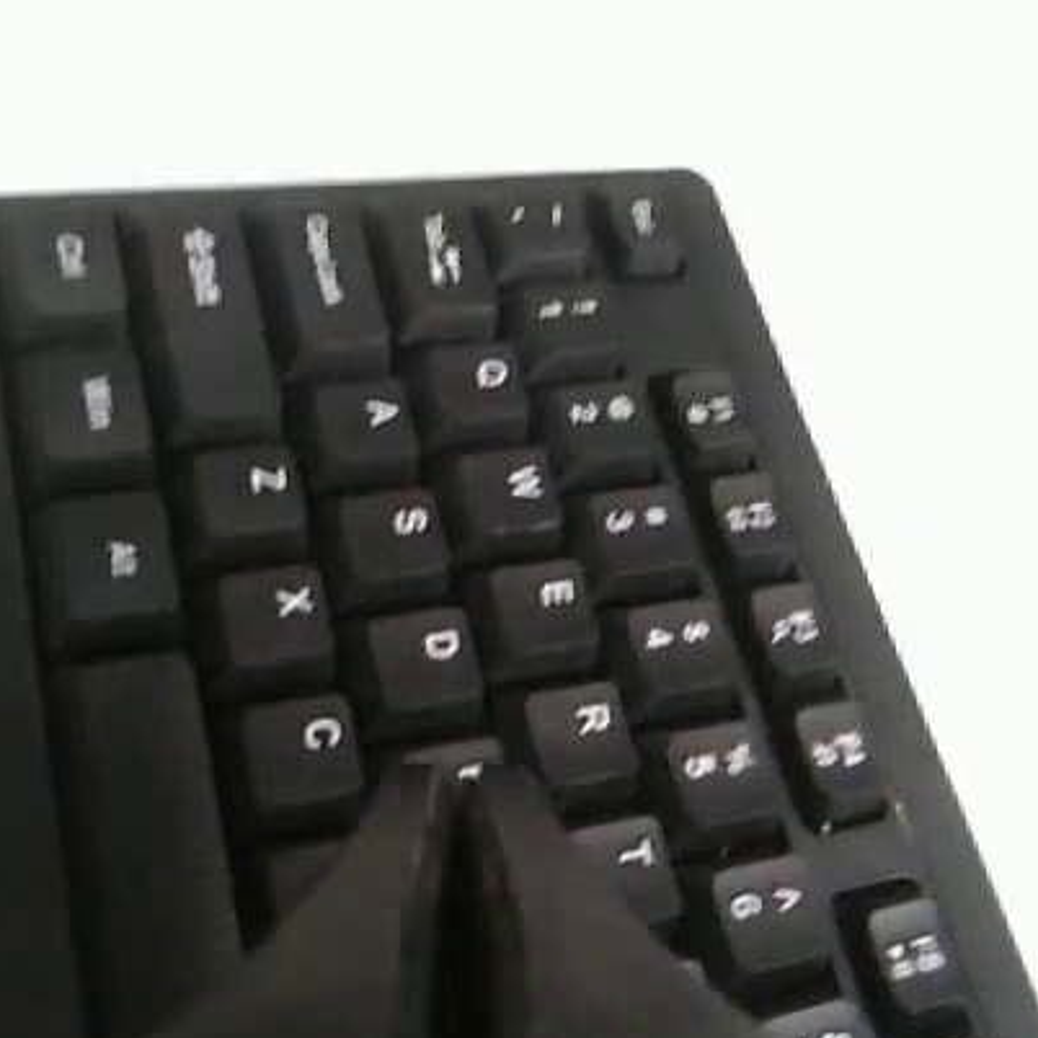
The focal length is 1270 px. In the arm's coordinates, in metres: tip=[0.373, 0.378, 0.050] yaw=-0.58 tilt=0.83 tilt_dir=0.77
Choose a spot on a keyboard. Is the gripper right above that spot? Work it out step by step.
Keyboard: pixel (290, 491)
Where the gripper would land: (335, 1001)
Error right in the image ≈ -0.014 m
Error up in the image ≈ 0.066 m
Image right, in the arm's axes = (cos(yaw), sin(yaw)) = (cos(-0.58), sin(-0.58)) = (0.836, -0.548)
Image up, in the arm's axes = (-sin(yaw), cos(yaw)) = (0.548, 0.836)
Move = error right × image right + error up × image up = -0.014 × (0.836, -0.548) + 0.066 × (0.548, 0.836) = (0.024, 0.063) m
New position = tip + move = (0.373, 0.378) + (0.024, 0.063) = (0.397, 0.441) m
Distance to move = √(0.024² + 0.063²) = 0.067 m
Lined up (within 0.02 m)? 0.067 ≥ 0.02, so no
